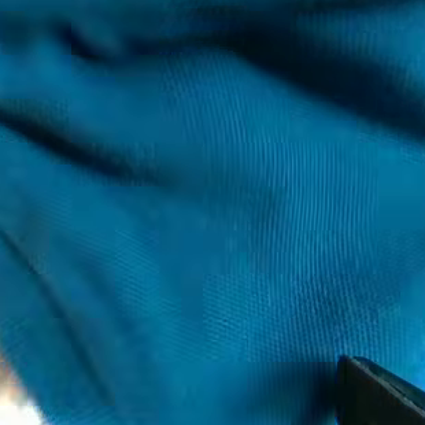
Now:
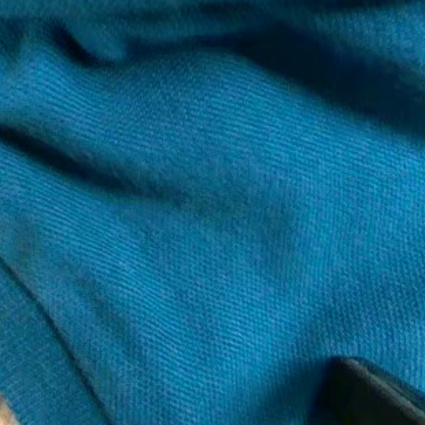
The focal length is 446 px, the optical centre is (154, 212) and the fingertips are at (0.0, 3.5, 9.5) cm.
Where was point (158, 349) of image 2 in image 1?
[153, 326]
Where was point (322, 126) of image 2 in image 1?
[306, 119]
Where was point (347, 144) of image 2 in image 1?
[328, 136]
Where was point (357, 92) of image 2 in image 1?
[336, 88]
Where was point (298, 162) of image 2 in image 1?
[284, 152]
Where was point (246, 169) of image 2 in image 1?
[235, 158]
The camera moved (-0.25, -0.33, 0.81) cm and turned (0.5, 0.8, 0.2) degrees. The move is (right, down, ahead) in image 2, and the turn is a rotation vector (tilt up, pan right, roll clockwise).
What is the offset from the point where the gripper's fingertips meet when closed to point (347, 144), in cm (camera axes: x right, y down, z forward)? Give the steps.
Match in image 1: (328, 136)
Lens distortion: small
Corrected for the turn = (328, 136) rotated by (-0.5, -0.8, -0.2) degrees = (320, 140)
Parallax in x = 320 - 347 = -27 px
Pixels from centre = 320 - 154 = 166 px
Depth = (focal length * move right - pixels from centre * move ahead) / parallax = (446 * (-0.25) - 166 * 0.81) / (-27) = (-111.5 - 134.46) / (-27) = -245.96 / (-27) = 9.1 cm
Right of the camera = (x - centre x) * depth / focal length = (347 - 154) * 9.1 / 446 = 3.9 cm
Down from the camera = (y - centre y) * depth / focal length = (144 - 212) * 9.1 / 446 = -1.4 cm
Offset = (right, down, depth) - fingertips = (3.9, -1.4, 9.1) - (0.0, 3.5, 9.5) = (3.9, -4.9, -0.4) cm
Between the fingers? no
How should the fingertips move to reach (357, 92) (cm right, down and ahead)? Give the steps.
Match in image 1: (336, 88)
Lens distortion: small
Corrected for the turn = (336, 88) rotated by (-0.5, -0.8, -0.2) degrees = (328, 92)
Parallax in x = 328 - 357 = -29 px
Pixels from centre = 328 - 154 = 174 px
Depth = (focal length * move right - pixels from centre * move ahead) / parallax = (446 * (-0.25) - 174 * 0.81) / (-29) = (-111.5 - 140.94) / (-29) = -252.44 / (-29) = 8.7 cm
Right of the camera = (x - centre x) * depth / focal length = (357 - 154) * 8.7 / 446 = 4.0 cm
Down from the camera = (y - centre y) * depth / focal length = (92 - 212) * 8.7 / 446 = -2.3 cm
Offset = (right, down, depth) - fingertips = (4.0, -2.3, 8.7) - (0.0, 3.5, 9.5) = (4.0, -5.8, -0.8) cm
Between the fingers? no
